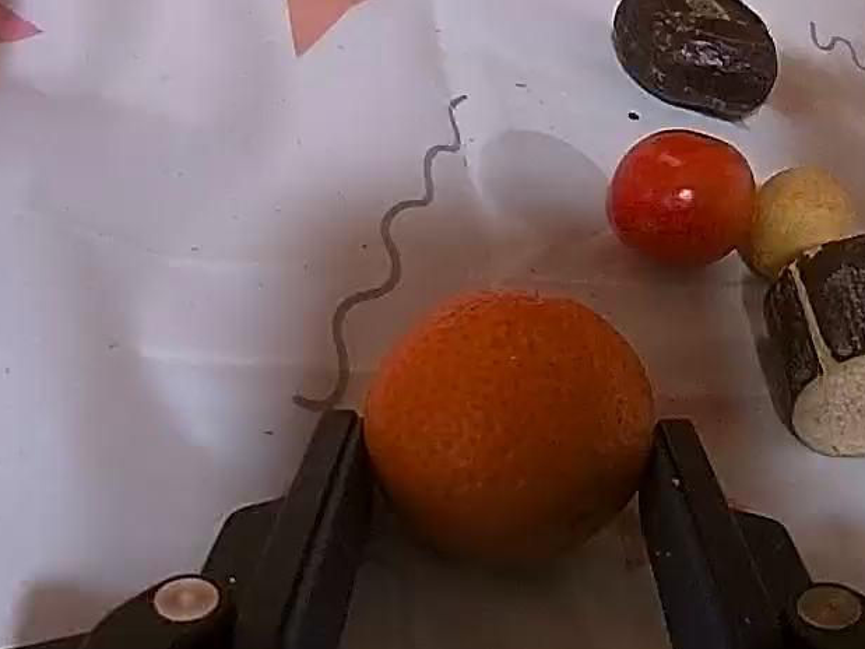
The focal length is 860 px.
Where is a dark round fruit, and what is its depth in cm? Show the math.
Position in the image: (693, 46)
Edges: (613, 14), (776, 77)
Size in the image = sqrt((776 - 613)^2 + (77 - 14)^2) = 175 px
Real size: about 4.5 cm
Depth = focal length * real size / size in the image = 860 * 4.5 / 175 = 22.1 cm
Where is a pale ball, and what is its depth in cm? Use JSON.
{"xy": [800, 217], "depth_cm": 16.6}
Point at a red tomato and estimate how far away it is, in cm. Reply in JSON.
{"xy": [678, 197], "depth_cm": 15.9}
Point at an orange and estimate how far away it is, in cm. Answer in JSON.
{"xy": [505, 428], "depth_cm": 10.3}
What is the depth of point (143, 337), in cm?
12.2
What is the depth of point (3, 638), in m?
0.085
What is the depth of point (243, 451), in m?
0.116
